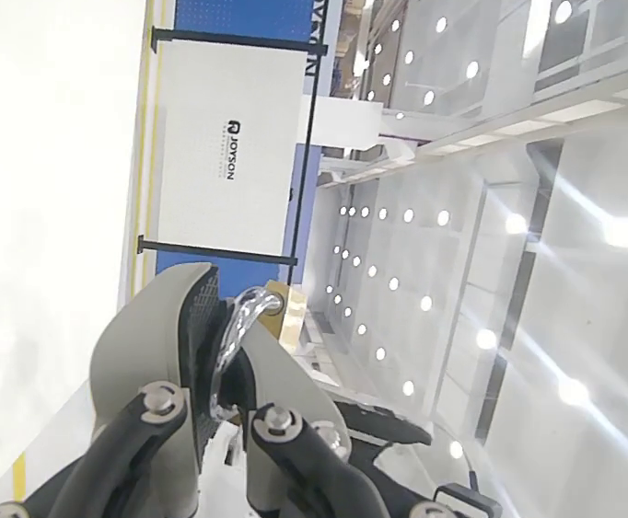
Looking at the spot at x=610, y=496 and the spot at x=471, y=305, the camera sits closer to the spot at x=610, y=496.
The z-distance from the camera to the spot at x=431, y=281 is thirty-six feet.
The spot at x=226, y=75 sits ten feet from the camera.
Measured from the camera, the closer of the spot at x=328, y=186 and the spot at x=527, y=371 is the spot at x=527, y=371.
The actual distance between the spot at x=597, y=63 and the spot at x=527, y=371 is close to eighteen feet.
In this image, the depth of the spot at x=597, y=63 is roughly twenty-seven feet.
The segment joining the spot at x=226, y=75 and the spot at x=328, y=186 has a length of thirty-one feet.
